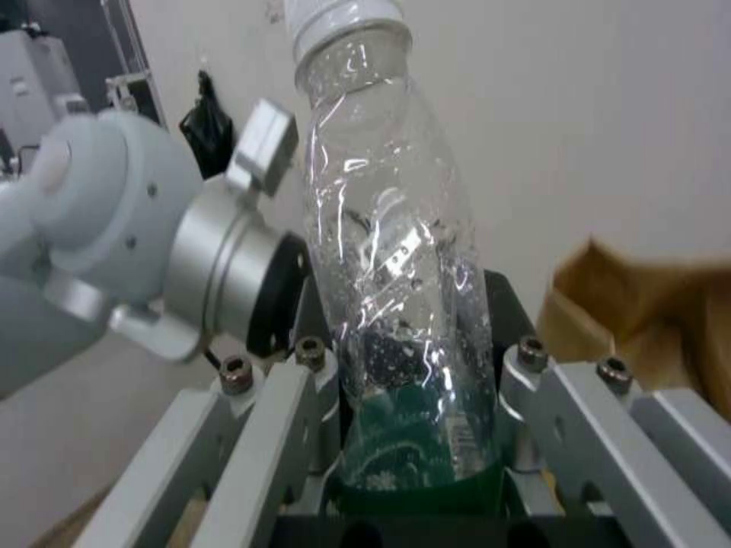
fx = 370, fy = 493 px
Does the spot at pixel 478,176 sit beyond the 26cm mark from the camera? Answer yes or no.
Yes
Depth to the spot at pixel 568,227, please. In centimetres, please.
It's about 56.1cm away.
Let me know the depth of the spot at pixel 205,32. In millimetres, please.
Close to 1189mm.
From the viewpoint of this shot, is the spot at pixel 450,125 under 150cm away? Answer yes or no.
Yes
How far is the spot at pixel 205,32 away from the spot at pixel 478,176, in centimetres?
approx 100.3cm
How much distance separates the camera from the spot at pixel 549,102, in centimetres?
Estimated at 52.9cm.
